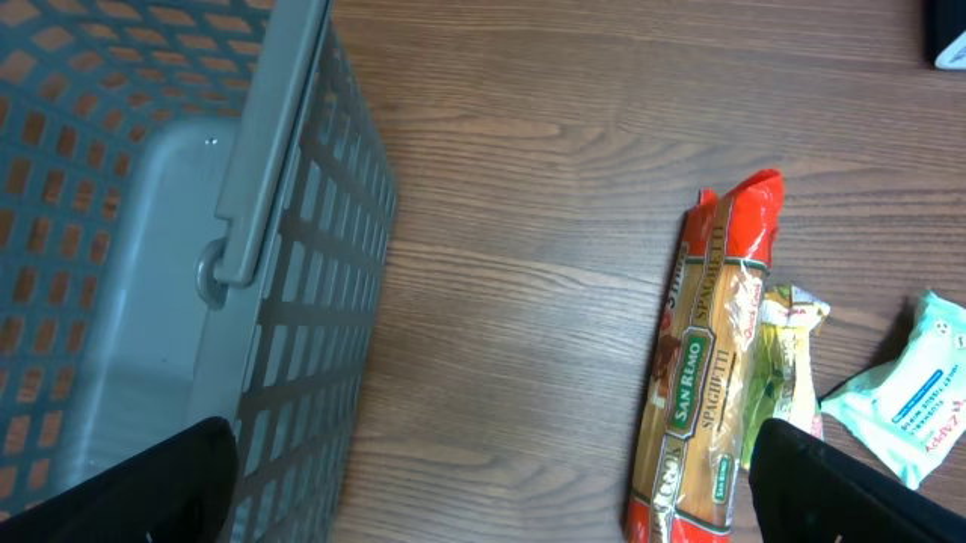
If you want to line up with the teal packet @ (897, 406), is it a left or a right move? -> Right
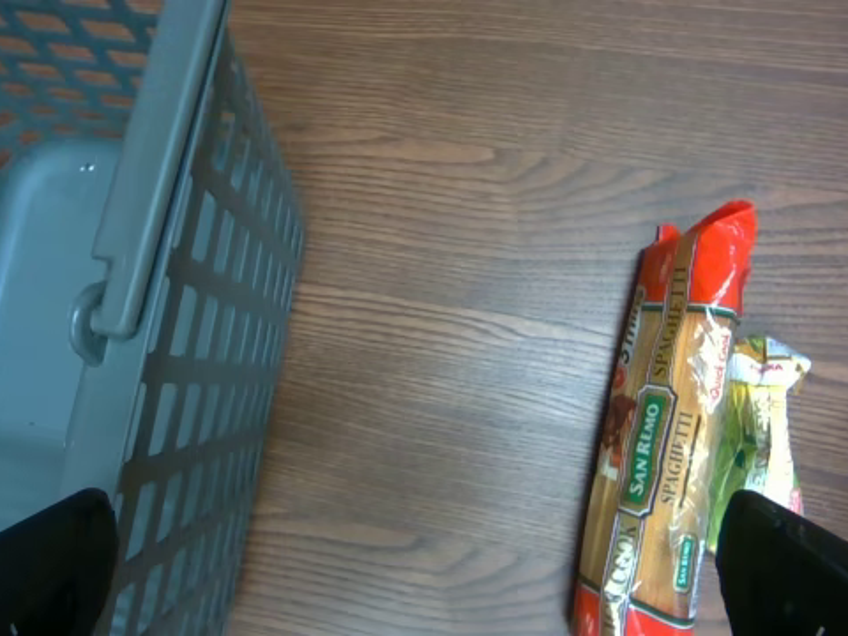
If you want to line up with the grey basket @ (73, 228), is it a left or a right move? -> Left
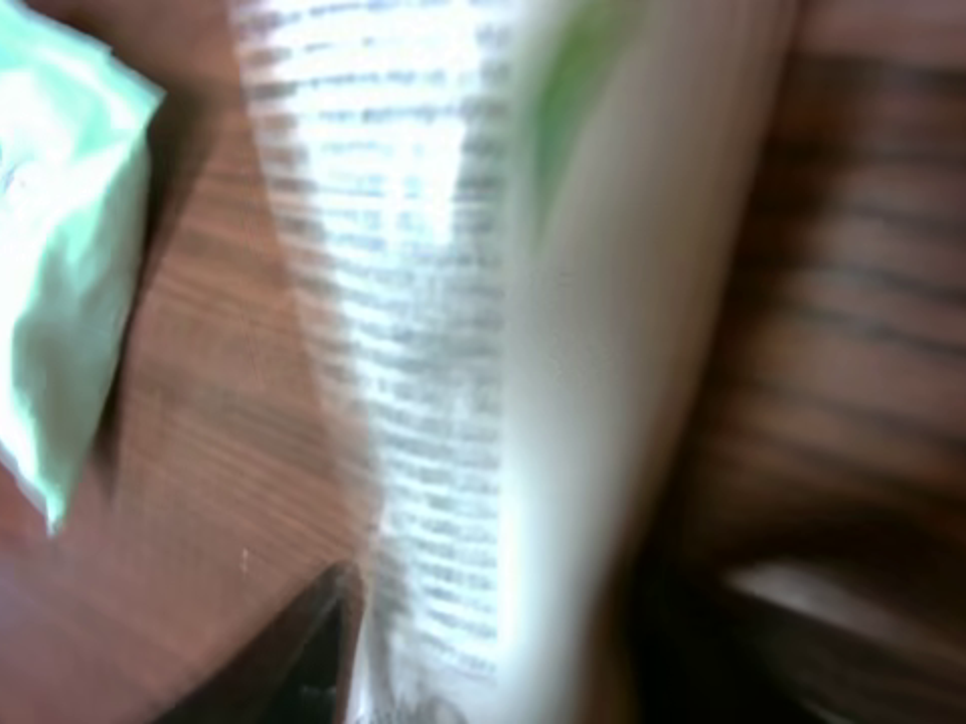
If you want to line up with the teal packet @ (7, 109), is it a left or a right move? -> Left
